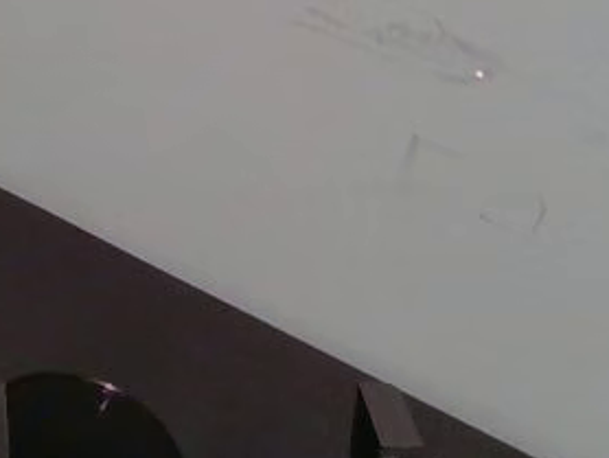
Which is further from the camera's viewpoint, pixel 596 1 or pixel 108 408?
pixel 596 1

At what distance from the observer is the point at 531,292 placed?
43.4cm

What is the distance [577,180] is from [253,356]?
167 millimetres

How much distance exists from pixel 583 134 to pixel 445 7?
8.2cm

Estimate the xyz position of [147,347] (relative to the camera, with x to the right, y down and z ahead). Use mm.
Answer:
(-71, 53, 389)

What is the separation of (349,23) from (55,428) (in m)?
0.22

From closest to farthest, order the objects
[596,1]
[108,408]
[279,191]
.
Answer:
[108,408] < [596,1] < [279,191]

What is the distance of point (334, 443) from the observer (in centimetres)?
39.5

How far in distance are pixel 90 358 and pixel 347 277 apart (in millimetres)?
140

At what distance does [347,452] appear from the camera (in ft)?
1.29

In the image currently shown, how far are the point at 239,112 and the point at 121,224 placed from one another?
91 millimetres

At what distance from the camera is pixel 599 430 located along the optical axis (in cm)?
46.0

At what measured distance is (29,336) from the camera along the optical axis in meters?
0.36

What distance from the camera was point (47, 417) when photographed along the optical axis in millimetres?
267

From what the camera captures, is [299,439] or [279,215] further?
[279,215]

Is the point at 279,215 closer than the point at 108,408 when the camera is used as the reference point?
No

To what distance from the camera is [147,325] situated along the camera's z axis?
0.40 meters

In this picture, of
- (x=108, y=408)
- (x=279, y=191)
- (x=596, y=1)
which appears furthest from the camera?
(x=279, y=191)

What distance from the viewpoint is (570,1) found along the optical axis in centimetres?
37.5

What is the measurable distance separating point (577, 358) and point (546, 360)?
0.01 m

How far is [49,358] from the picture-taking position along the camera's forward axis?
353 mm

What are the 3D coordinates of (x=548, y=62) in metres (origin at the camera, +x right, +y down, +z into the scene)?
(0.103, -0.072, 0.387)

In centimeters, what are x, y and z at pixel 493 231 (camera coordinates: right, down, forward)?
(8.6, 0.0, 42.4)
